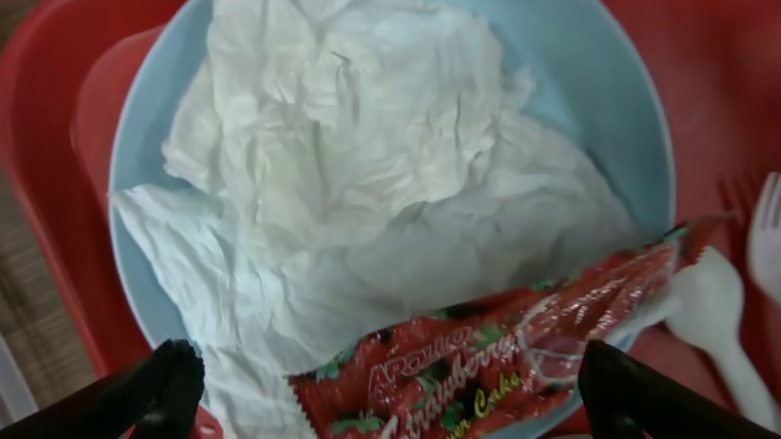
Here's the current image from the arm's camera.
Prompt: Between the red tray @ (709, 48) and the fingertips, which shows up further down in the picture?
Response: The fingertips are further down in the picture.

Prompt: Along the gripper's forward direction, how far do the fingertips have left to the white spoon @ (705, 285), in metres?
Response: Close to 0.056 m.

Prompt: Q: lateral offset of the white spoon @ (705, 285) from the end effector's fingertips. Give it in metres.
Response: It's 0.124 m right.

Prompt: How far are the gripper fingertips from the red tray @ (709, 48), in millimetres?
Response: roughly 166 mm

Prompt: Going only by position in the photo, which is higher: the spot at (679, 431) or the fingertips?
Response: The fingertips are higher in the photo.

